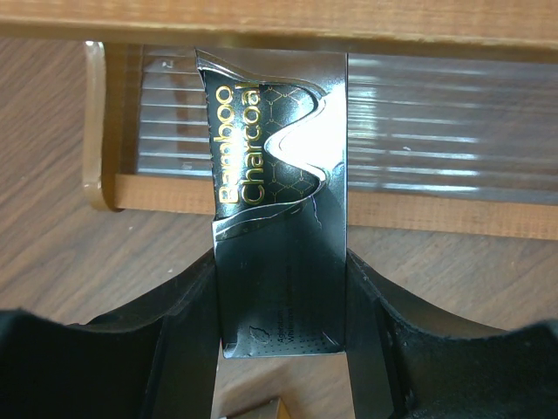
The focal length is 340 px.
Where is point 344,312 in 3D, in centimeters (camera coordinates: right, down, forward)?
(2.1, 3.6, 12.5)

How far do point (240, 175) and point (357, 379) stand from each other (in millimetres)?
80

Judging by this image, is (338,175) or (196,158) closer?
(338,175)

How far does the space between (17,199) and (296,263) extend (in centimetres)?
21.5

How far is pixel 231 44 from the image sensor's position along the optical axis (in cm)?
6.8

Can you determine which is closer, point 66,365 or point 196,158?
point 66,365

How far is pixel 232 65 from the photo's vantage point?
0.11m

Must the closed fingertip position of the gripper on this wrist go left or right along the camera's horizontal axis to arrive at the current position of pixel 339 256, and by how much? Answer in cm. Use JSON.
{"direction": "right", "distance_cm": 2.0}

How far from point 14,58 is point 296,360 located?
0.27m

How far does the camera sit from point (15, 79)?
22.6 centimetres

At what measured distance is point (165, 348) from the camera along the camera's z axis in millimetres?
76

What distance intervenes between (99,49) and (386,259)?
0.20m

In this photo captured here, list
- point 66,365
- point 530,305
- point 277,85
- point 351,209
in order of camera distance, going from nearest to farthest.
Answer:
1. point 66,365
2. point 277,85
3. point 351,209
4. point 530,305

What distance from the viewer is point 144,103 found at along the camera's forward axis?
0.21m

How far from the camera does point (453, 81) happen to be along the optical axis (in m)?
0.21

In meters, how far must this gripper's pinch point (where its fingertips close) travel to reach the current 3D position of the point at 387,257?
0.10

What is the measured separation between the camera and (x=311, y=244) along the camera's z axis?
4.73 inches

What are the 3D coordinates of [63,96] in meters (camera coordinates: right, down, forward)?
(-0.148, -0.079, 0.225)

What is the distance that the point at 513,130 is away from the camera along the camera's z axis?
211 mm

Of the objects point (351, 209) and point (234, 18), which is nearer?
point (234, 18)

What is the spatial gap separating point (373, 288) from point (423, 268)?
0.446ft

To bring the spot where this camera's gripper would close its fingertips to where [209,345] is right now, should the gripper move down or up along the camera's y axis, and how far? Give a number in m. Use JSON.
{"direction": "down", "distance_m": 0.027}

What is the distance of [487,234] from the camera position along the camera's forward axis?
7.60 inches

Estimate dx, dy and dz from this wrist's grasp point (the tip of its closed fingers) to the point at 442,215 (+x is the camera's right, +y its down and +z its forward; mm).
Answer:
(90, -18, 45)

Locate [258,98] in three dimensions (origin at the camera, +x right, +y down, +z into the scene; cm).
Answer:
(-0.9, -3.7, 11.0)

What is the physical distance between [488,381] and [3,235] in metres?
0.28

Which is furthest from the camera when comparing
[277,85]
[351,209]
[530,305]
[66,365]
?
[530,305]
